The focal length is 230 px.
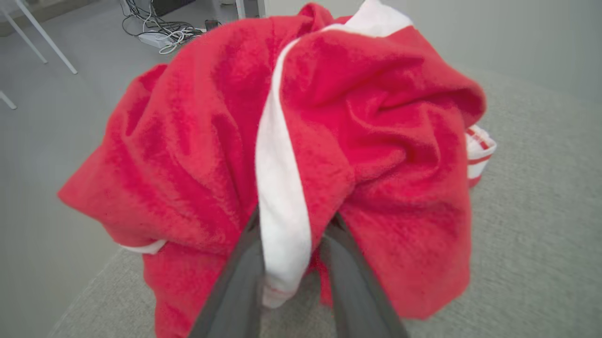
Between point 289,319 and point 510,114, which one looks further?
point 510,114

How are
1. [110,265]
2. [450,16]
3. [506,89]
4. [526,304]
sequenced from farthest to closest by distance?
[450,16]
[506,89]
[110,265]
[526,304]

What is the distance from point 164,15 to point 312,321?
6.982 feet

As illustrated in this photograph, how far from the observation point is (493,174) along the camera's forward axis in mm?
153

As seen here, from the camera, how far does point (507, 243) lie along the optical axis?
0.124 metres

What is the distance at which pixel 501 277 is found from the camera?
0.375 feet

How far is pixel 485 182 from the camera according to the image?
5.89 inches

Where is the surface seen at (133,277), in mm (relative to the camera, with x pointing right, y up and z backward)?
(-99, -58, -130)

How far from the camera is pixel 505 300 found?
0.354ft

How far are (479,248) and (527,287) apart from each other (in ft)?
0.089

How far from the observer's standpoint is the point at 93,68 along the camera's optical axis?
1.173m

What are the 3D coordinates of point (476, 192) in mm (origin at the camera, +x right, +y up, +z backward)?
(111, -9, -145)

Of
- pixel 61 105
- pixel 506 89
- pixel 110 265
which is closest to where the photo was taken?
pixel 110 265

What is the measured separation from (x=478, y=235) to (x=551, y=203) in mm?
61

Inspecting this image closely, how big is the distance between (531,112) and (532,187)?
98mm

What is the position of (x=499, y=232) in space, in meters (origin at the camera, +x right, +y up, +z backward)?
(0.113, -0.031, -0.129)

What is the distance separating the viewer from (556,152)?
0.164 m

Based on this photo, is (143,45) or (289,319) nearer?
(289,319)

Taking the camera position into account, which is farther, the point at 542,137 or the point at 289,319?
the point at 542,137

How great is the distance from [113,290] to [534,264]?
23.3cm

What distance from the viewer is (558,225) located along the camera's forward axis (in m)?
0.129

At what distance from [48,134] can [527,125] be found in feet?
4.610

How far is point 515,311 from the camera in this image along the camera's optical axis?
0.105 meters
